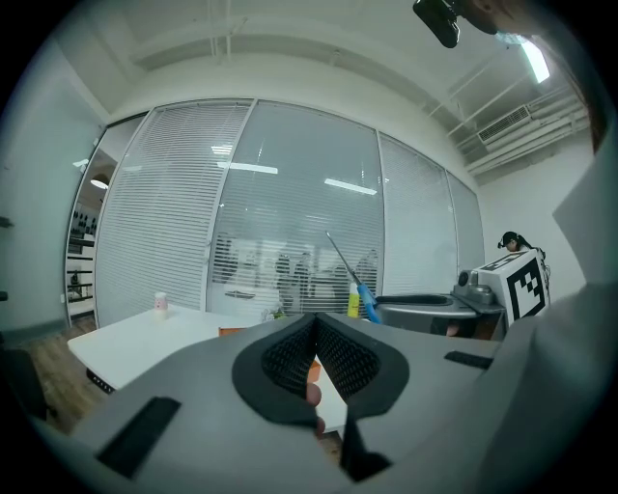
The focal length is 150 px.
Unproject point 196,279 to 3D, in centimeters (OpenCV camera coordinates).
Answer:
(-61.6, 18.6, 65.8)

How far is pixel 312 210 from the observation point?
860 mm

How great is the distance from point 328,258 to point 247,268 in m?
0.462

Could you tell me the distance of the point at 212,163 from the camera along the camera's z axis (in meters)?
0.741

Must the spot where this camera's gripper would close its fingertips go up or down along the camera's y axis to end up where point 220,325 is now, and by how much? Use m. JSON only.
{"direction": "down", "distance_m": 0.310}

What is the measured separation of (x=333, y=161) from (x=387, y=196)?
1.587 feet

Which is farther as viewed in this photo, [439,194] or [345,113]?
[439,194]

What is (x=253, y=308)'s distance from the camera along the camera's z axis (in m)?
0.725

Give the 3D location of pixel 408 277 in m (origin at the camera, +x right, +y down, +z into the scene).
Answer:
(0.751, 0.250, 0.981)

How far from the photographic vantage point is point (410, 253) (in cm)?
100.9

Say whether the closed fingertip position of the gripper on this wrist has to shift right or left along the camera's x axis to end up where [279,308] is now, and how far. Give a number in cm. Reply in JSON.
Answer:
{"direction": "left", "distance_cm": 16.3}

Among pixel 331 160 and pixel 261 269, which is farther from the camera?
pixel 331 160

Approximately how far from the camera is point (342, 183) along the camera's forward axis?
0.929 meters

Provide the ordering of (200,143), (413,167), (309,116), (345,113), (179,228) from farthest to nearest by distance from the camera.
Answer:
(413,167), (345,113), (309,116), (200,143), (179,228)

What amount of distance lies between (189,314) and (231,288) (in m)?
0.255

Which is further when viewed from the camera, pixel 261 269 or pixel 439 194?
pixel 439 194

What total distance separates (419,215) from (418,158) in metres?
0.708

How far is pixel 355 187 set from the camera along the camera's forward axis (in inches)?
37.47

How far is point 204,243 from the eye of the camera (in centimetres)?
68.9

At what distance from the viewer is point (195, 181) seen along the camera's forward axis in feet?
2.314

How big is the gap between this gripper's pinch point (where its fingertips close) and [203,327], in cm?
66.6

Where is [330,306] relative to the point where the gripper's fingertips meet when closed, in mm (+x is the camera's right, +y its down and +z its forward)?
(111, 313, 714)

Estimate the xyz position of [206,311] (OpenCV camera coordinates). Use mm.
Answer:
(-560, 357, 644)

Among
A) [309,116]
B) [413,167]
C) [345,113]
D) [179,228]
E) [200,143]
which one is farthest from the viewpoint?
[413,167]

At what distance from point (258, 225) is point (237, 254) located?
19.7 centimetres

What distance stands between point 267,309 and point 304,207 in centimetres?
61.2

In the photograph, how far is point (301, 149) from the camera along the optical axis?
0.894 m
